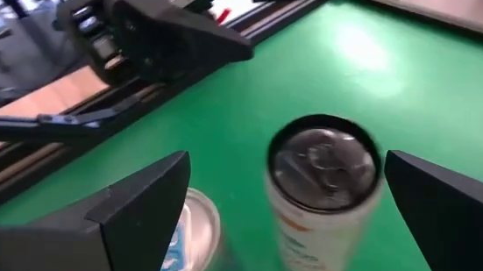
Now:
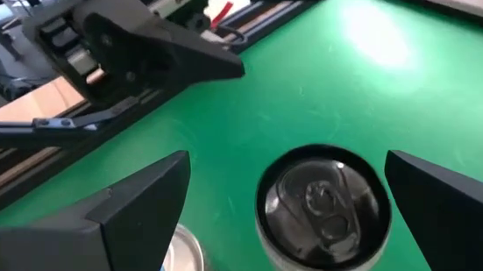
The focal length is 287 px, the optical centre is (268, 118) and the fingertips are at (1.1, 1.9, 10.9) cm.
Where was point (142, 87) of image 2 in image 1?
[155, 75]
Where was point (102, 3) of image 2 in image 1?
out of view
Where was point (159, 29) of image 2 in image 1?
[178, 16]
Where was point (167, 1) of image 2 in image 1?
out of view
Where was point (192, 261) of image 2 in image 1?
[208, 224]
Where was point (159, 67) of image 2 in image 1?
[175, 52]
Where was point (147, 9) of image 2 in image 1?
out of view
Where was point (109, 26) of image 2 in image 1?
[133, 12]
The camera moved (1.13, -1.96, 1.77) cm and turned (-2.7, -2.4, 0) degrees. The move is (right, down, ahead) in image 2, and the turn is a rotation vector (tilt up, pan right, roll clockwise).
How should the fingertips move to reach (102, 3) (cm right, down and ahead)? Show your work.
Same point in image 1: out of view, so can't triangulate
Depth ≈ 13.5 cm
Right of the camera = (x − centre x) × depth ÷ focal length = (102 − 268) × 13.5 ÷ 287 = -7.8 cm
Down from the camera = (y − centre y) × depth ÷ focal length = (3 − 118) × 13.5 ÷ 287 = -5.4 cm
Offset = (right, down, depth) − fingertips = (-7.8, -5.4, 13.5) − (1.1, 1.9, 10.9) = (-8.9, -7.3, 2.6) cm
Between the fingers? no
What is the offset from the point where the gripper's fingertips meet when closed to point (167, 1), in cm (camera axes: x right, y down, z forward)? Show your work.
Same point in image 1: out of view, so can't triangulate
Depth ≈ 17.1 cm
Right of the camera = (x − centre x) × depth ÷ focal length = (167 − 268) × 17.1 ÷ 287 = -6.0 cm
Down from the camera = (y − centre y) × depth ÷ focal length = (1 − 118) × 17.1 ÷ 287 = -7.0 cm
Offset = (right, down, depth) − fingertips = (-6.0, -7.0, 17.1) − (1.1, 1.9, 10.9) = (-7.1, -8.9, 6.2) cm
Between the fingers? no
